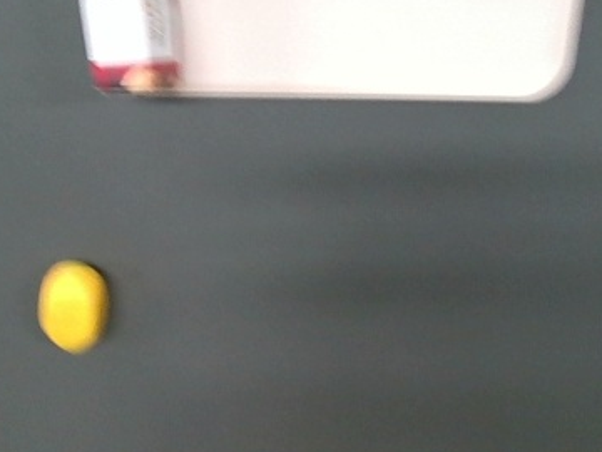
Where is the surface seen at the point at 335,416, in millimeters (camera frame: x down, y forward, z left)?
(180, 604, -32)

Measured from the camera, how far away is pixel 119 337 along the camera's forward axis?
0.580 m

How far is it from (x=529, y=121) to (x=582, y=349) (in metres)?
0.215

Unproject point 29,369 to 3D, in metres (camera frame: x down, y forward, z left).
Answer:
(0.132, 0.589, 0.251)

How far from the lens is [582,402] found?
0.596 metres

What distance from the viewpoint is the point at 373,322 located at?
1.898 ft

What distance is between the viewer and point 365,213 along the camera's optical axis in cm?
55.1

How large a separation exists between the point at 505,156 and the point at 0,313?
0.458 m

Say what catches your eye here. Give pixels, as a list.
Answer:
- yellow lemon-like fruit (74,305)

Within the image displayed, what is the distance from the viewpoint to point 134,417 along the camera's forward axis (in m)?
0.604

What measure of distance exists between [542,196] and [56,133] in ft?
1.326

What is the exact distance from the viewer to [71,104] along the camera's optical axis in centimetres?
52.3

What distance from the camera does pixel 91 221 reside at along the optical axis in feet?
1.811

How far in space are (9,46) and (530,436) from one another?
1.867 ft

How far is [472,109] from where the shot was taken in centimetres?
52.6
